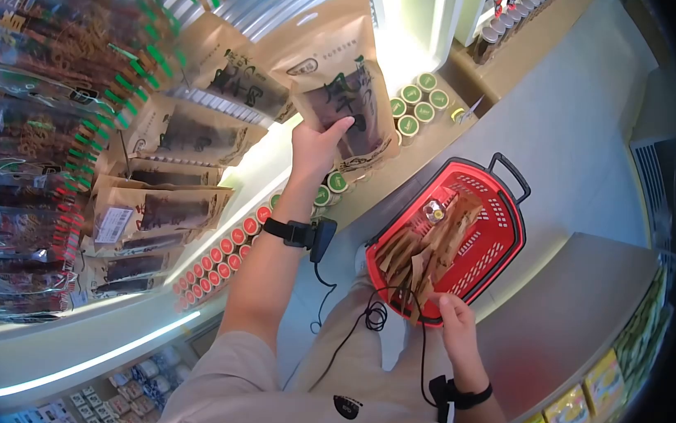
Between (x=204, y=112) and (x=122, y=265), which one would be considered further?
(x=122, y=265)

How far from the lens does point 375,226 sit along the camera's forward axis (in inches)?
44.92

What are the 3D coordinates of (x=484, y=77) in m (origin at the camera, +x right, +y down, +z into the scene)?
(0.500, -0.424, 0.649)

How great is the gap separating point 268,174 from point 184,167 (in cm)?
26.6

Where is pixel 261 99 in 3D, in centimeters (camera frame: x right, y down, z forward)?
(-14.3, -21.3, 43.4)

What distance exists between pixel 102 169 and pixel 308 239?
391 mm

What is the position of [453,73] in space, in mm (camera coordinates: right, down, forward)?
(380, -426, 660)

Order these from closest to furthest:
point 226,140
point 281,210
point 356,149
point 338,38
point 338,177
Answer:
1. point 338,38
2. point 281,210
3. point 356,149
4. point 226,140
5. point 338,177

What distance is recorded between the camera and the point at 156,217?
1.320 feet

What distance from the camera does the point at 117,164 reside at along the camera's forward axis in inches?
12.89

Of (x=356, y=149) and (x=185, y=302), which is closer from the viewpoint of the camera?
(x=356, y=149)

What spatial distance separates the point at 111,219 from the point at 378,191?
2.276ft

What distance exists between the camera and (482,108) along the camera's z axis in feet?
2.251

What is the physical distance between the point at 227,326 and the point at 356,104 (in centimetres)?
35.5

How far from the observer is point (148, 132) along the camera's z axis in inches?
12.15

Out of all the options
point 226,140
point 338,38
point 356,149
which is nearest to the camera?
point 338,38

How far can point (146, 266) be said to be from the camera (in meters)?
0.591

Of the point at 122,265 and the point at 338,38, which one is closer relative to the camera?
the point at 338,38

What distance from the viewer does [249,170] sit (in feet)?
2.404

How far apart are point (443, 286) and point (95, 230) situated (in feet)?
3.360

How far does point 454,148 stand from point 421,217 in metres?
0.351

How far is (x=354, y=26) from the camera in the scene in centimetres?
22.3

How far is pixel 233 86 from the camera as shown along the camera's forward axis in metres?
0.349
